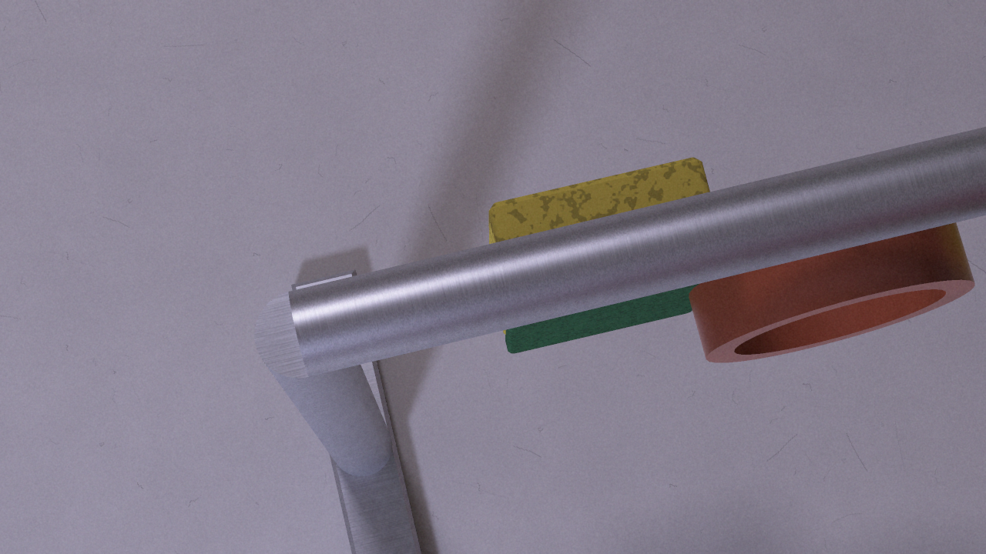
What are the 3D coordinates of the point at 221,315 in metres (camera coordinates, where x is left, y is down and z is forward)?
(0.125, 0.018, 0.905)

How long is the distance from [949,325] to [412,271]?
38.9cm

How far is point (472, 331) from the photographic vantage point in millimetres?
596

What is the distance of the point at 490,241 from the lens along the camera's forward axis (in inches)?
26.28

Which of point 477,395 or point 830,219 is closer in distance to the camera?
point 830,219

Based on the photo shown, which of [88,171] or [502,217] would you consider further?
[88,171]

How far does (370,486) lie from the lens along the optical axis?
0.88m

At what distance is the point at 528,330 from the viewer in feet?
2.25

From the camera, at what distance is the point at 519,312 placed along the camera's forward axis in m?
0.59

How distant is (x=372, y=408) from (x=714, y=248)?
0.645ft

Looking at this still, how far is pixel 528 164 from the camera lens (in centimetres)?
91.9

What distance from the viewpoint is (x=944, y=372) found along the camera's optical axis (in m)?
0.90

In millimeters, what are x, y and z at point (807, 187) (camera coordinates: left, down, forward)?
(-96, -27, 598)

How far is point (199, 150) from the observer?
0.92m

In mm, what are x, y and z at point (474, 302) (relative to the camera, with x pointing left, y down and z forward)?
(6, 8, 591)

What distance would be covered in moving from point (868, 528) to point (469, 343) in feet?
0.65

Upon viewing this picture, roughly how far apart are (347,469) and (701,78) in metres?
0.25

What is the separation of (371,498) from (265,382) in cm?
7.5

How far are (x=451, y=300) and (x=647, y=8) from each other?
0.38 m

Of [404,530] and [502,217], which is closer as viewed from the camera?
[502,217]

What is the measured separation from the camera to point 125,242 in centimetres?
91.2
